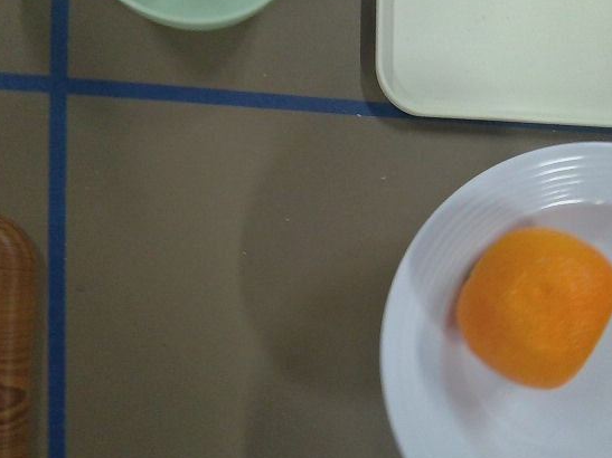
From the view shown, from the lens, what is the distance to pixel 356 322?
1.175 ft

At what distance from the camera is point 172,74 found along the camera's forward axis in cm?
33.2

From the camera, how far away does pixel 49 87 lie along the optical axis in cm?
31.9

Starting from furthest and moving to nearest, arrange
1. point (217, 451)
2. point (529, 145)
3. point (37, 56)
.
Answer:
point (529, 145)
point (217, 451)
point (37, 56)

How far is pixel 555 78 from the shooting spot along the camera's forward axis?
0.379 meters

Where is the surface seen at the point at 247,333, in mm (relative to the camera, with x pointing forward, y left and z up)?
(345, 39, -69)

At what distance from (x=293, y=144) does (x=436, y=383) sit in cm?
17.5

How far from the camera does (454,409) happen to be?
0.304 m

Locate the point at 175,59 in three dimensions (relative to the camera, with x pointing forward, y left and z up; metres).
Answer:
(0.332, 0.084, 0.109)

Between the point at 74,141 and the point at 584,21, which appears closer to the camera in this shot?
the point at 74,141

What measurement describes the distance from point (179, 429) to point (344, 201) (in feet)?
0.606

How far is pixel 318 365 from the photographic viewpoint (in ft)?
1.160

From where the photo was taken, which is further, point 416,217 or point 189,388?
point 416,217

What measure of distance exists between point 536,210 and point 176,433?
0.855ft

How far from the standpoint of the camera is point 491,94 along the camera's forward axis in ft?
1.212

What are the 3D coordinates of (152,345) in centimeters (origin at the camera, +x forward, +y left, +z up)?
(33.4, 9.8, -7.5)

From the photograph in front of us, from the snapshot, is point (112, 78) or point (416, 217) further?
point (416, 217)

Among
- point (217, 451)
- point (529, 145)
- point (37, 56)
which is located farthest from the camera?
point (529, 145)

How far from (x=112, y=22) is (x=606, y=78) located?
0.353m

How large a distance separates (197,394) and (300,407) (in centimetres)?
6.9

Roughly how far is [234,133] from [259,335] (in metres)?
0.135

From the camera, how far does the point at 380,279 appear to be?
1.184 feet

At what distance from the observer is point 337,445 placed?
357 mm
